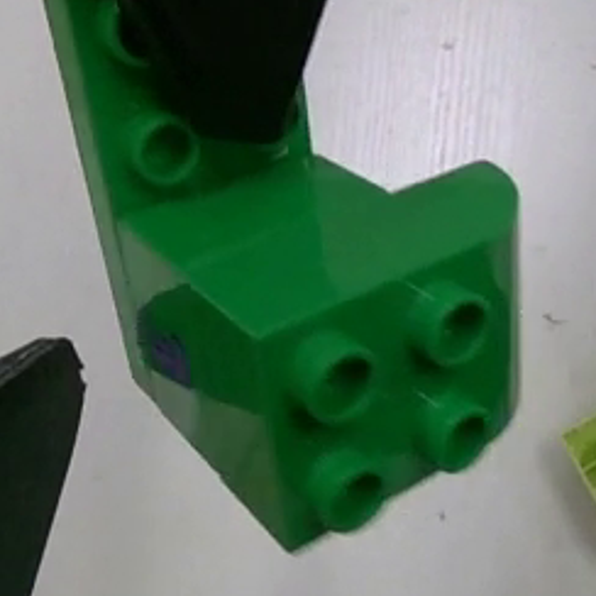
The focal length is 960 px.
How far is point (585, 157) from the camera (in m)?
0.392
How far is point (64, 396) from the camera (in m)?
0.148
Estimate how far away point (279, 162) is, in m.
0.131
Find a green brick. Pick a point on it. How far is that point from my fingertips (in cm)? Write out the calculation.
Where the fingertips would meet: pixel (355, 359), depth: about 14.9 cm
Green brick: pixel (313, 316), depth: about 10.0 cm
Forward = object depth - fingertip depth = 10.0 - 14.9 = -4.9 cm
Right of the fingertips: about -0.2 cm
Down from the fingertips: about -1.0 cm
Distance = sqrt(forward^2 + right^2 + down^2) = sqrt((-4.9)^2 + (-0.2)^2 + (-1.0)^2) = 5.0 cm
